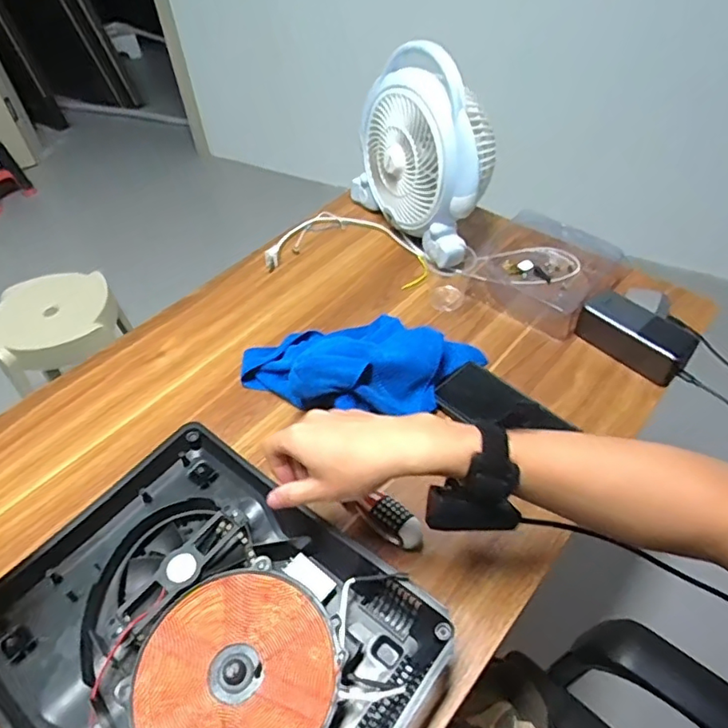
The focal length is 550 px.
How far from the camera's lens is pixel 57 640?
0.47 metres

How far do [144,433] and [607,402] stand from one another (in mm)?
547

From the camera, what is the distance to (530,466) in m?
0.40

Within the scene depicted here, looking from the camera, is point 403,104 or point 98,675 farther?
point 403,104

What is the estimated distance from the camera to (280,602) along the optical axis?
0.46 m

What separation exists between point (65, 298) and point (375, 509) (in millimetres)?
1070

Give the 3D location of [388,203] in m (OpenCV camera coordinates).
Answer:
(0.038, -0.251, 0.864)

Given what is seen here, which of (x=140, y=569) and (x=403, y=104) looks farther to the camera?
(x=403, y=104)

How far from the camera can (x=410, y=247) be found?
865 millimetres

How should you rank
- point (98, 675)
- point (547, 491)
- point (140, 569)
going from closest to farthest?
point (547, 491)
point (98, 675)
point (140, 569)

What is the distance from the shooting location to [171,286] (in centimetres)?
239.0

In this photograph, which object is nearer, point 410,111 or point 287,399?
point 287,399

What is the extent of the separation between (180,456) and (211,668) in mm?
211

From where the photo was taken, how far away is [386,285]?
31.69 inches

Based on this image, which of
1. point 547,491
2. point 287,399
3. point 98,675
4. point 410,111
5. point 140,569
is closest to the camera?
point 547,491

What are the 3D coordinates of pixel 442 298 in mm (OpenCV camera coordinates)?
(112, -94, 789)

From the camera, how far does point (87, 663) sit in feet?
1.46

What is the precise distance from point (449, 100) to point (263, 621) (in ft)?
2.10

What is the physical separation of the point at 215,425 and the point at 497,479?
37.7 cm

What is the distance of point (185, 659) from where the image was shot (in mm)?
434

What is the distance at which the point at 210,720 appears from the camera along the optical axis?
405mm

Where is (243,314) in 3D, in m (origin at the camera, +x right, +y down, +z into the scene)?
(-0.170, -0.069, 0.778)

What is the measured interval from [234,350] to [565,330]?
1.444 ft
